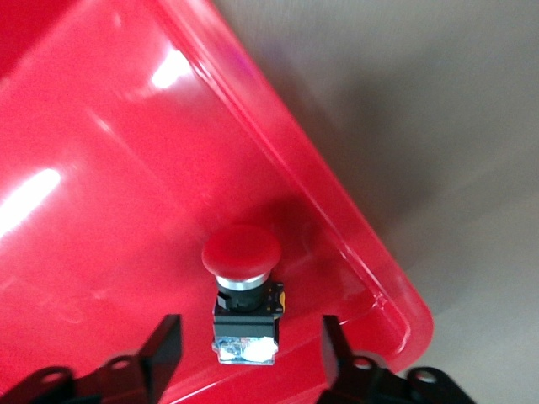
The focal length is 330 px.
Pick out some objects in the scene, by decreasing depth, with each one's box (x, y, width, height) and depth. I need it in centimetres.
red emergency stop button: [202, 225, 79, 56]; 15.9 cm
red plastic tray: [0, 0, 433, 403]; 15.7 cm

